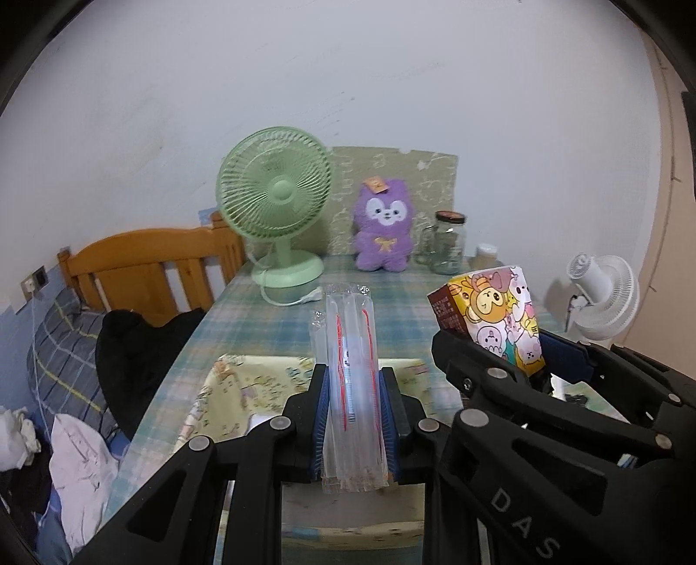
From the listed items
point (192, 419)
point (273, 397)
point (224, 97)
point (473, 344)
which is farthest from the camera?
point (224, 97)

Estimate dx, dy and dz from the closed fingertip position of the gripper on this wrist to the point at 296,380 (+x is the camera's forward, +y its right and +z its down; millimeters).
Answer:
(111, -51, 38)

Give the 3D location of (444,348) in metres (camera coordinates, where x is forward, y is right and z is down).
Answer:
(0.111, 0.041, 0.019)

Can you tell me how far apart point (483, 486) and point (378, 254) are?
567 mm

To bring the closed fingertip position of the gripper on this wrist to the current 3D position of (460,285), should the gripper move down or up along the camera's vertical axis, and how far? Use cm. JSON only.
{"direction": "up", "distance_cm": 4.2}

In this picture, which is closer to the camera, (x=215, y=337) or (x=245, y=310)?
(x=215, y=337)

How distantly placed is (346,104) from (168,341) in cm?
84.3

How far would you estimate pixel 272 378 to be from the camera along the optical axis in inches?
9.55

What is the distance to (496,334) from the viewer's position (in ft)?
0.333

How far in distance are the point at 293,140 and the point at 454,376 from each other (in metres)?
0.448

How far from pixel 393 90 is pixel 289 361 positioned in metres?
0.627

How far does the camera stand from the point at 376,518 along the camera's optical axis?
0.184 meters

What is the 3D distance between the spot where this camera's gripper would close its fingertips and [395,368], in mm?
115

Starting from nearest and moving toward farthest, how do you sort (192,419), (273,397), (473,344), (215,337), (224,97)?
1. (473,344)
2. (192,419)
3. (273,397)
4. (215,337)
5. (224,97)

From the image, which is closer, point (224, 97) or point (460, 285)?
point (460, 285)

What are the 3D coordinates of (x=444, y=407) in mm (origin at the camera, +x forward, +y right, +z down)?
(299, 116, 128)

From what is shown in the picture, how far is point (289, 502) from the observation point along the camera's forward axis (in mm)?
195

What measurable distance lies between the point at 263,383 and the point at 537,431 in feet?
0.789

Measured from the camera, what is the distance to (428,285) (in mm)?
560

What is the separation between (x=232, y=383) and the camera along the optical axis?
239 millimetres

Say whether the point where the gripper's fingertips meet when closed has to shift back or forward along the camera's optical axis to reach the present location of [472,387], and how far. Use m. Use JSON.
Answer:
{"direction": "back", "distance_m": 0.048}

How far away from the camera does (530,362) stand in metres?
0.105

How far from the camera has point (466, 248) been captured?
695 millimetres

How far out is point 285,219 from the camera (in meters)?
0.458

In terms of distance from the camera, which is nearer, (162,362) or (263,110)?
(263,110)

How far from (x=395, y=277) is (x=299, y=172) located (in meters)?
0.307

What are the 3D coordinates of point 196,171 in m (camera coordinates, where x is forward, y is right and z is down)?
(0.560, -0.408, -0.353)
